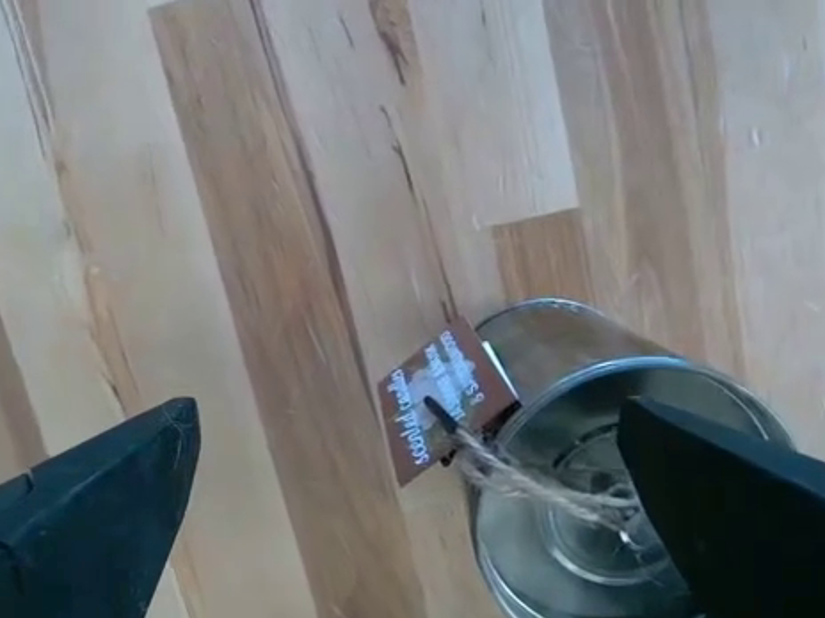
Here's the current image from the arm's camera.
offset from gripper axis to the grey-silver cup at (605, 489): 43 millimetres to the right, 26 millimetres down
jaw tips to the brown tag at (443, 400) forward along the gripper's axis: 33 millimetres
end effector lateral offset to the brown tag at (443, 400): 9 millimetres to the right
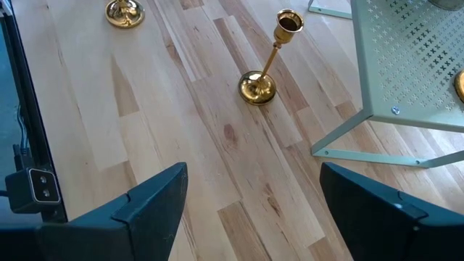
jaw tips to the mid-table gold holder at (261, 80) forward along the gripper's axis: 304 millimetres
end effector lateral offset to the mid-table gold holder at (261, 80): 31 millimetres to the right
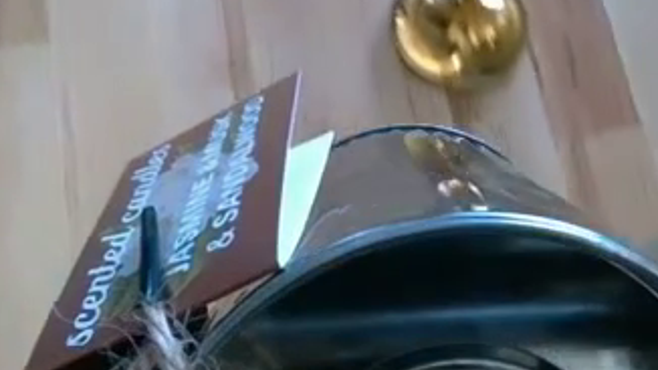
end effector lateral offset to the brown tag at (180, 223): 36 millimetres to the left
